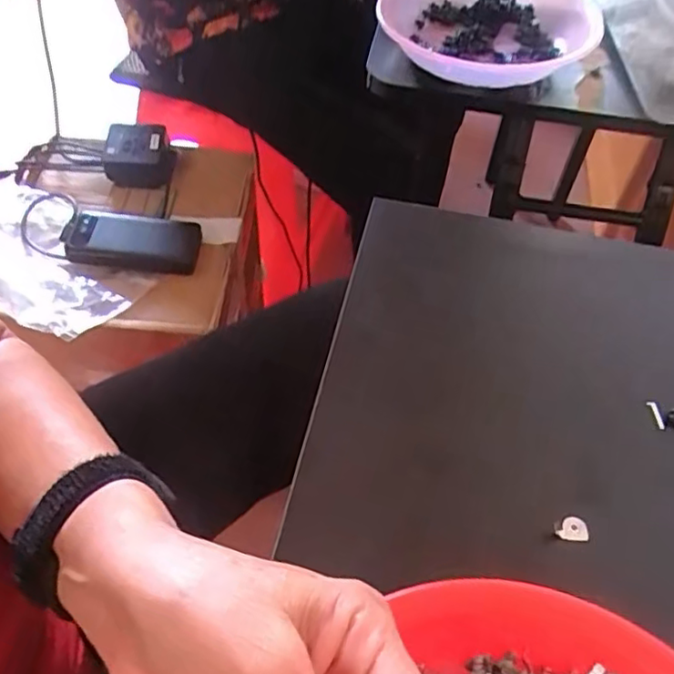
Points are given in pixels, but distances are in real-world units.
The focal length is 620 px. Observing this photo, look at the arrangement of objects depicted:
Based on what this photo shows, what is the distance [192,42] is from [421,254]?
1.969 feet

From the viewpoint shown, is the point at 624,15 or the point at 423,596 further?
the point at 624,15

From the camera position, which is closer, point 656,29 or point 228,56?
point 656,29

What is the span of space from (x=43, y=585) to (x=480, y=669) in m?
0.179

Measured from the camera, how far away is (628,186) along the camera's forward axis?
1653 millimetres

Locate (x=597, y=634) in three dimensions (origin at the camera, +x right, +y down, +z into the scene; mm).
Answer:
(109, 124, 261)

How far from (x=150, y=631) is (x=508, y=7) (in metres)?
0.599

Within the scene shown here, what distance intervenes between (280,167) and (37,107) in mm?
1387

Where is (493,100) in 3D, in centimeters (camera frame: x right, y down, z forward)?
(13.9, -21.1, 55.7)

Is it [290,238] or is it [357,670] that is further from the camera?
[290,238]

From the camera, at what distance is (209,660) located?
0.583ft

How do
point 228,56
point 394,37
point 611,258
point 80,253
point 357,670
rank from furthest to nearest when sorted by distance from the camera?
point 228,56, point 80,253, point 394,37, point 611,258, point 357,670

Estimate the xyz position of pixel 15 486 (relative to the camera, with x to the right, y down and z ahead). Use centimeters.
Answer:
(-13.7, 6.4, 26.6)

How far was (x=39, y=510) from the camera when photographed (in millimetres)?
249

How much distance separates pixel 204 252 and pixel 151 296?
86mm

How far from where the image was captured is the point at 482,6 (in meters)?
0.602

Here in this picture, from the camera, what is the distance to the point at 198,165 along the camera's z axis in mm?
856

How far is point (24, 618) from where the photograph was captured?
0.303 metres

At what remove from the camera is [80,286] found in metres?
0.717

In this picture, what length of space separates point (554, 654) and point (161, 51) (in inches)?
33.70

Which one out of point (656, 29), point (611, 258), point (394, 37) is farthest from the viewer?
point (656, 29)

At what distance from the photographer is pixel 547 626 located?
0.262 meters

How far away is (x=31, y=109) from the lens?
196.2cm
